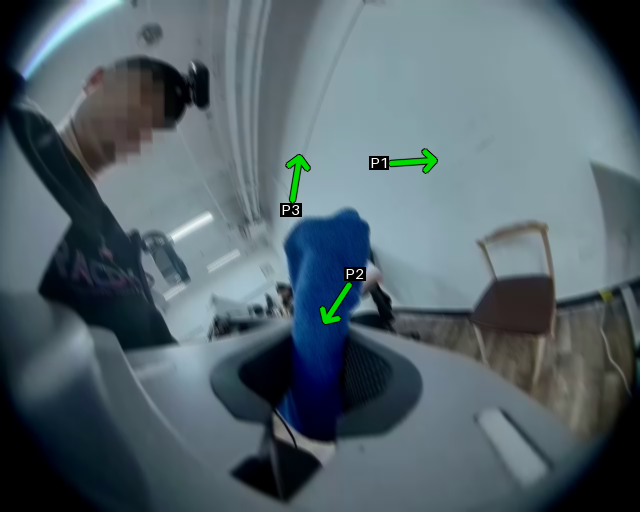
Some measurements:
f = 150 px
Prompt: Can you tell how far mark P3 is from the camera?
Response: approx. 162.6 cm

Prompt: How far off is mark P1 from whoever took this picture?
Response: approx. 66.3 cm

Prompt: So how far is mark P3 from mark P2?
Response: approx. 195.8 cm

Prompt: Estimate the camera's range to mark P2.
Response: approx. 6.0 cm

